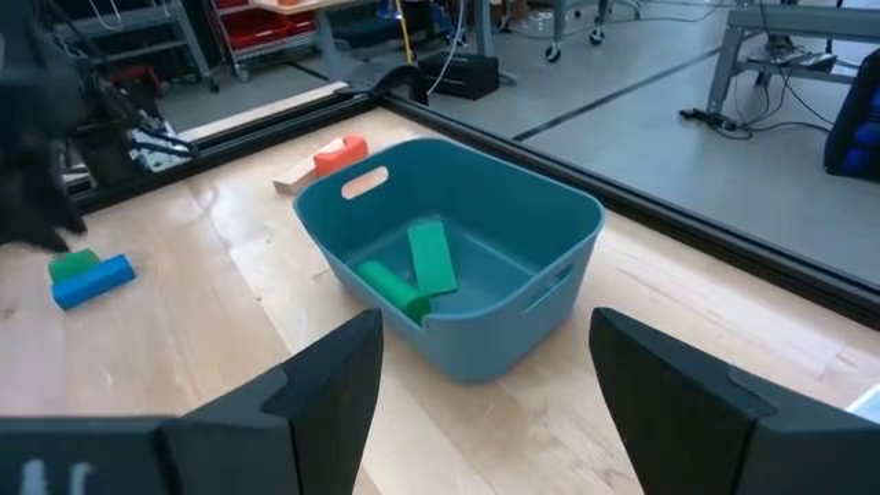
**Question:** How far ahead along the tool axis is the blue block at (80, 288) from the TCP, in cm? Roughly is fine. Leave out the unit.
**Answer:** 25

**Question:** Where does the blue block at (80, 288) sit, left or right, with respect to the gripper?
**Answer:** left

**Question:** Along the approach direction, how far must the gripper still advance to reach the green block at (429, 246), in cm? Roughly is fine. Leave out the unit.
**Answer:** 24

**Question:** Is the green block at (429, 246) left or right of the robot hand?
**Answer:** left

**Question:** How far away from the viewer does the teal bin at (520, 220) sit, in cm? Roughly is fine. Leave out the unit.
**Answer:** 34

**Question:** to reach the teal bin at (520, 220) do the jaws go right? Answer yes or no.
**Answer:** yes

